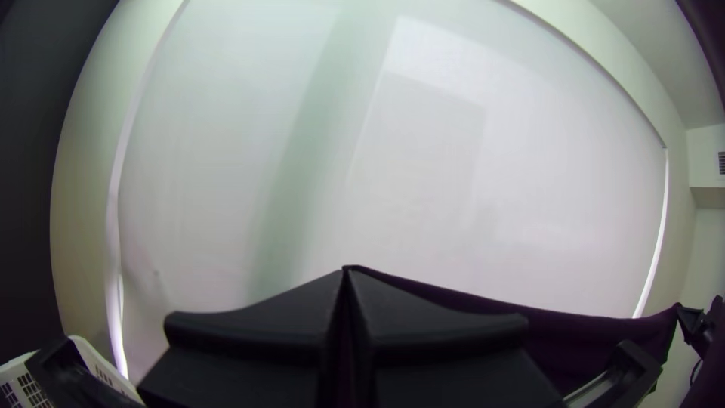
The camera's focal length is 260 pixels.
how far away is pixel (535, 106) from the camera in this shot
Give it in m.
Roughly 0.474 metres.

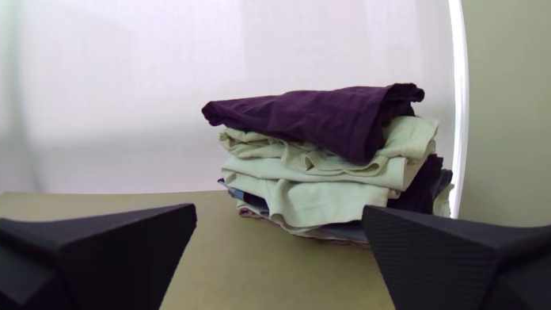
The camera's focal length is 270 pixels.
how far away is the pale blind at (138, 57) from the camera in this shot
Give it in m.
Roughly 0.592 metres.

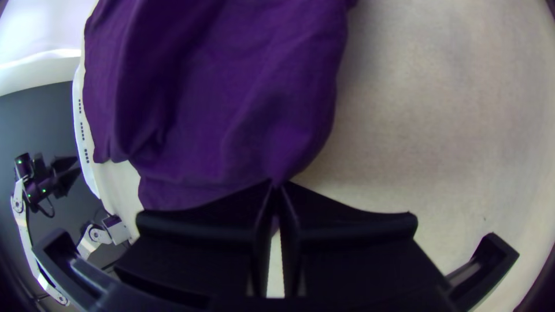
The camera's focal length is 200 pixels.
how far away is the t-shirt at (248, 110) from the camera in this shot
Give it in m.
Roughly 0.110 metres.

